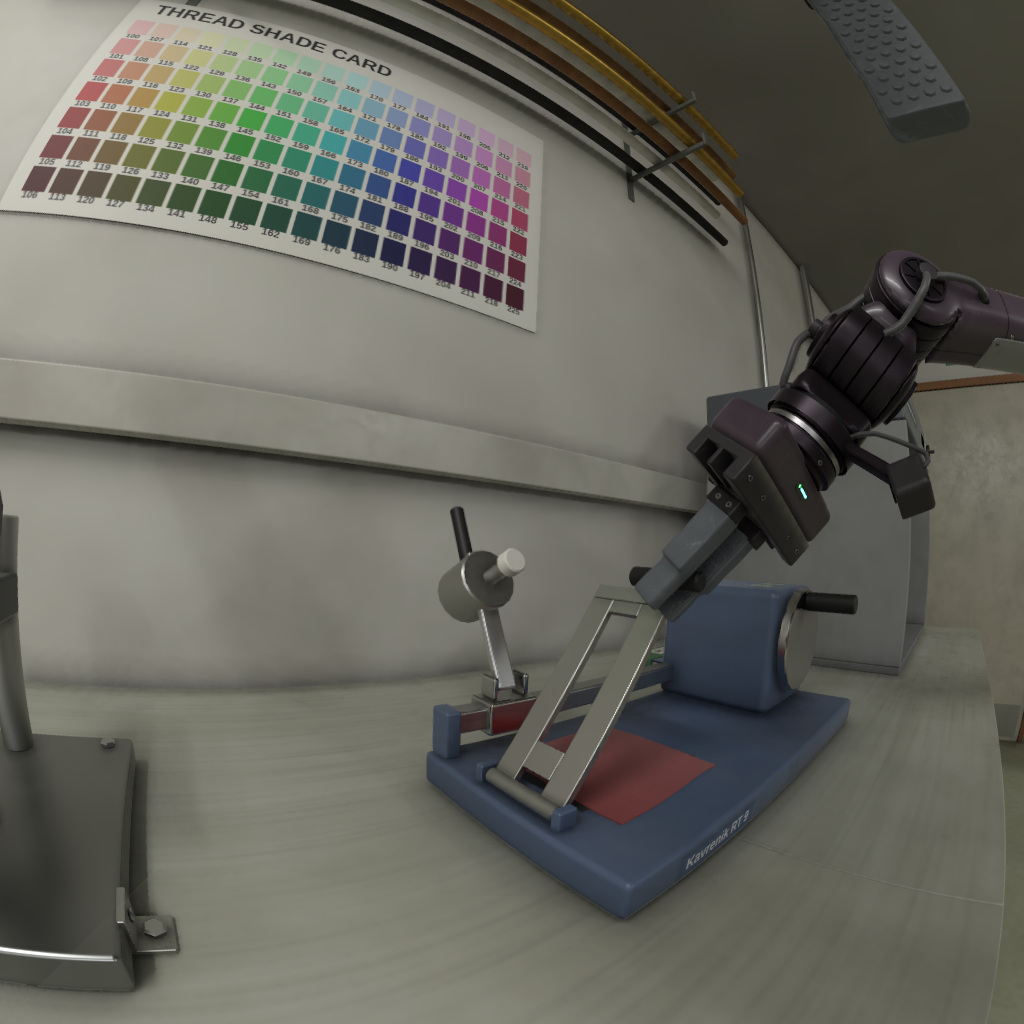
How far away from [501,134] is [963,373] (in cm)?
287.1

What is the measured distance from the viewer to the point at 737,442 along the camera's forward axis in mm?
253

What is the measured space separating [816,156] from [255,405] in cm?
189.7

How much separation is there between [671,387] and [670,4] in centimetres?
108.8

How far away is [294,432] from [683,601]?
18.79 inches

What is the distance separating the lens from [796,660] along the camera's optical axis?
467mm

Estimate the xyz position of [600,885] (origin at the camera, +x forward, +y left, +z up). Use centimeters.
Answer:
(21.1, -4.9, -20.5)

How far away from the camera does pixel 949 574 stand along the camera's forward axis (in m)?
1.959

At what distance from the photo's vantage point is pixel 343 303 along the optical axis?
61.9cm

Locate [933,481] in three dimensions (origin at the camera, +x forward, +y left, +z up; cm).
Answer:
(207.6, -242.5, 17.5)

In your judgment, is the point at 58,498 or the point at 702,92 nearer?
the point at 58,498

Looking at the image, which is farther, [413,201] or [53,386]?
[413,201]

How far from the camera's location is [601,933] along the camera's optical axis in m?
0.189

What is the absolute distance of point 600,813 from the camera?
0.907 ft

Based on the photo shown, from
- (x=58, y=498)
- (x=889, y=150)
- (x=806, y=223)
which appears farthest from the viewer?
(x=806, y=223)

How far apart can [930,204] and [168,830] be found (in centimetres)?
255.2

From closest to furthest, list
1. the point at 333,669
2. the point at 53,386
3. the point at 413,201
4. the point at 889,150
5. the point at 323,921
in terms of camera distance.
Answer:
the point at 323,921
the point at 53,386
the point at 333,669
the point at 413,201
the point at 889,150

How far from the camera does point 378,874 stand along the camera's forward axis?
232mm

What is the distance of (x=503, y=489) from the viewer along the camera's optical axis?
788mm

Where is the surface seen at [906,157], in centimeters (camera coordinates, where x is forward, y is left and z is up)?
(98.8, -139.0, 124.9)

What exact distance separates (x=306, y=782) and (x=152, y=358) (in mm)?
505

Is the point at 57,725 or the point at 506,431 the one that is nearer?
the point at 57,725

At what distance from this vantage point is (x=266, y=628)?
1.818 ft
